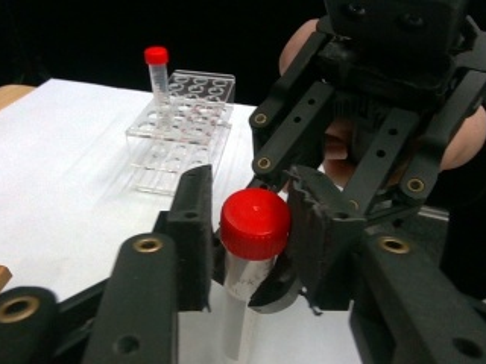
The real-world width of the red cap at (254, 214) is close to 21 mm.
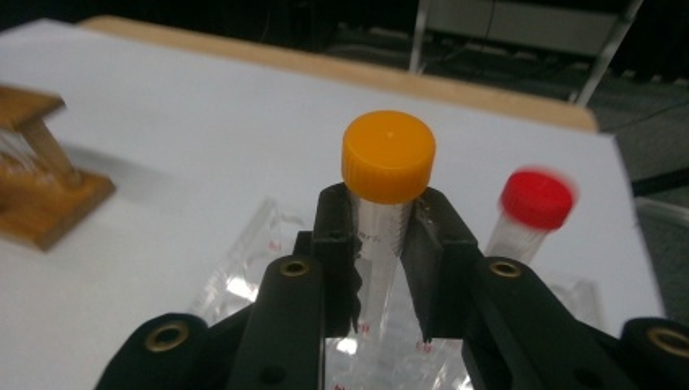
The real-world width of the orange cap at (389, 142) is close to 16 mm.
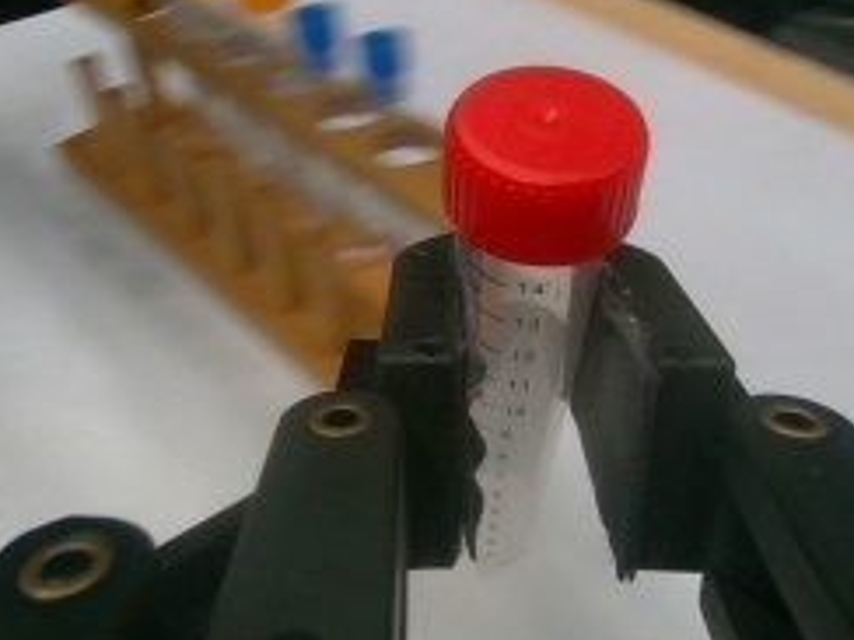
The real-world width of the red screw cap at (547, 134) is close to 17 mm.
